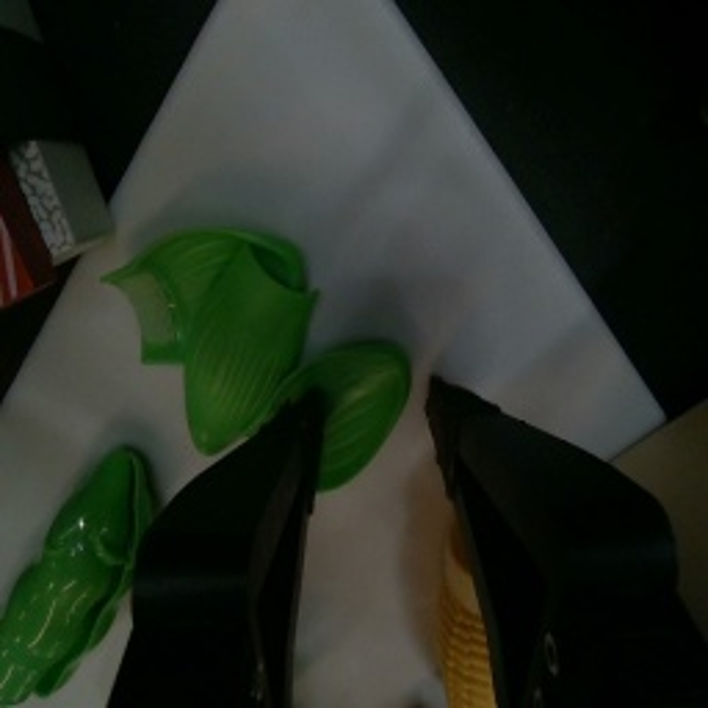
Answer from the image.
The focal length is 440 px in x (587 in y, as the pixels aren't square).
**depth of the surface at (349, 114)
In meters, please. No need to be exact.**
Its depth is about 0.13 meters.

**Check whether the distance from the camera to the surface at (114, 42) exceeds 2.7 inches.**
yes

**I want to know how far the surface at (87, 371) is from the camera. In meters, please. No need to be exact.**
That's 0.15 meters.

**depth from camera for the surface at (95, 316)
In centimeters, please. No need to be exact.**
Maybe 14 centimeters.

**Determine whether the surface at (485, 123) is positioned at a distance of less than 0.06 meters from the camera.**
no

